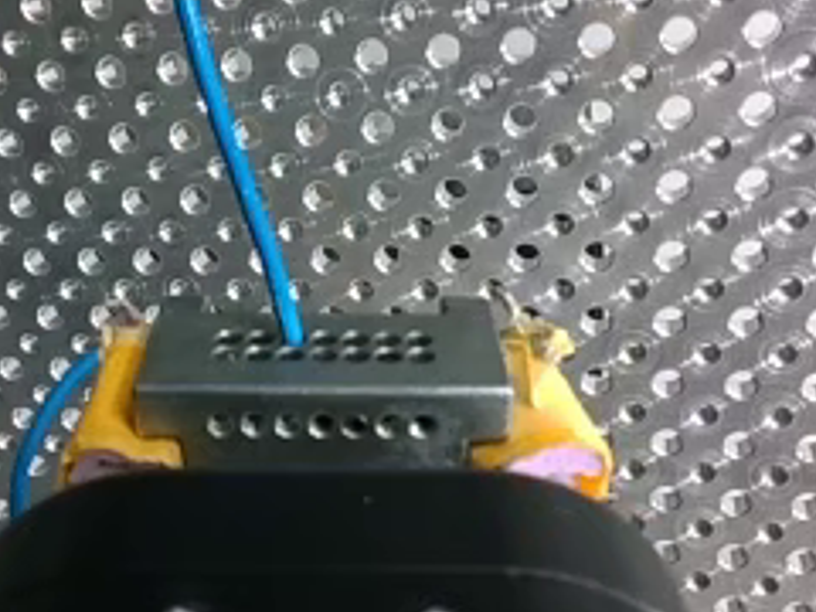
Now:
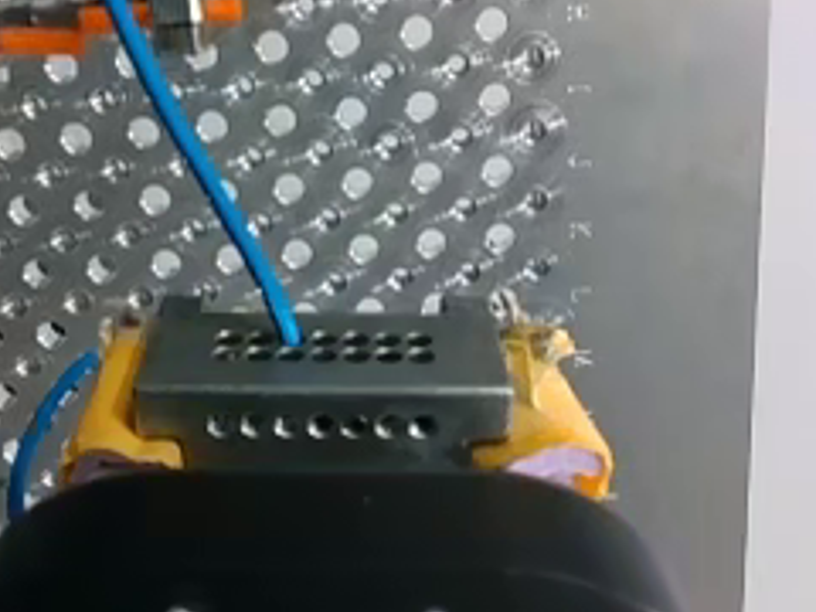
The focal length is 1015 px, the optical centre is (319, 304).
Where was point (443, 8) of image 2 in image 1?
out of view
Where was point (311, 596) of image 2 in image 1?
on the gripper
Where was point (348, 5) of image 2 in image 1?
out of view
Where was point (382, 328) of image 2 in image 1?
on the gripper
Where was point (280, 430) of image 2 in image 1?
moved
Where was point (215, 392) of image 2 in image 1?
moved
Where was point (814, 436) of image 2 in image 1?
out of view
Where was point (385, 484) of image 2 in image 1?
on the gripper
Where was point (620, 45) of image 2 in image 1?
out of view
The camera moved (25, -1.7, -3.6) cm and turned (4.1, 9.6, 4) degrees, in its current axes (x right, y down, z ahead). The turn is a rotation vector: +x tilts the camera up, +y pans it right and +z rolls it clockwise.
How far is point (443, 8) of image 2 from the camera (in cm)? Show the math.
Match in image 1: out of view, so can't triangulate
Depth by eye ≈ 27.4 cm
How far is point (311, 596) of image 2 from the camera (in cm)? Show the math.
Match in image 1: it moves with the camera, so can't triangulate
Depth by eye ≈ 7.5 cm
